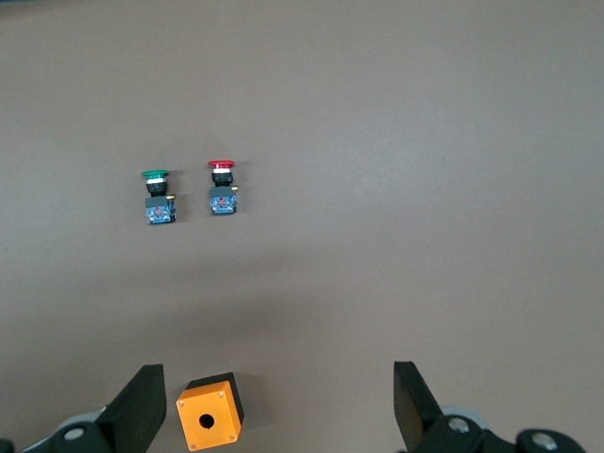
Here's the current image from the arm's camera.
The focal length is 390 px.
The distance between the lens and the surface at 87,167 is 59.9 centimeters.
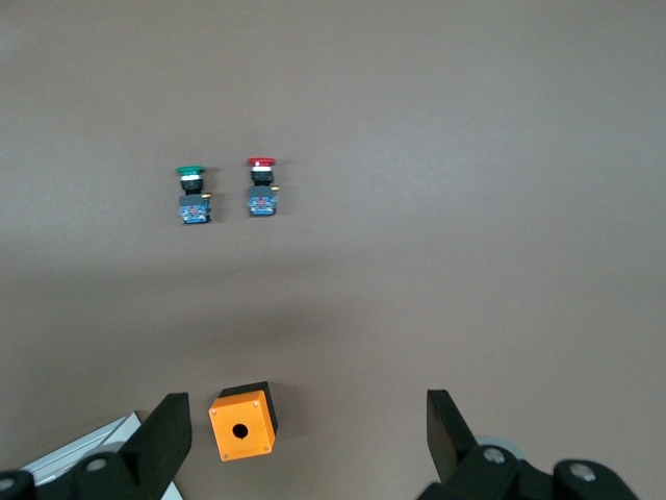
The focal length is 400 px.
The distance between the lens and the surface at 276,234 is 58.2 centimeters.
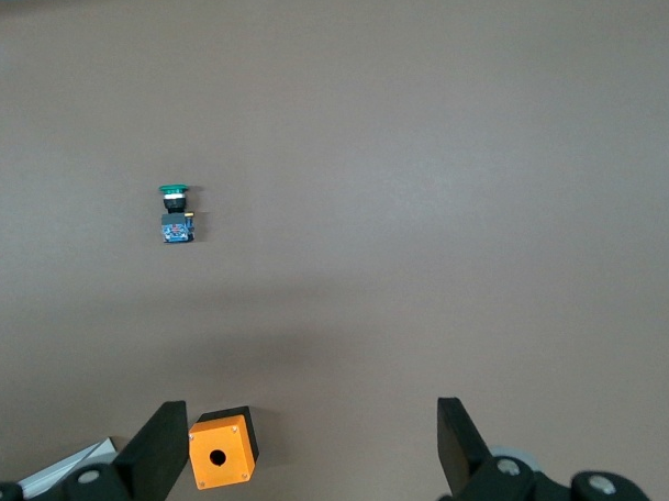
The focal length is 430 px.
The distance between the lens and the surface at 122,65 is 59.8 centimeters.
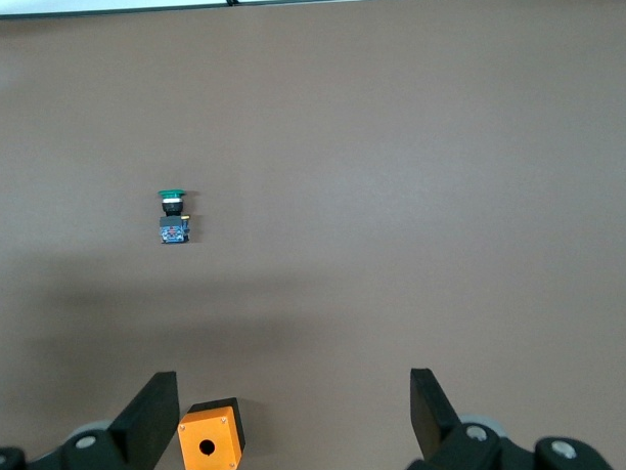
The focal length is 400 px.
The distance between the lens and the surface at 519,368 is 59.8 centimeters.
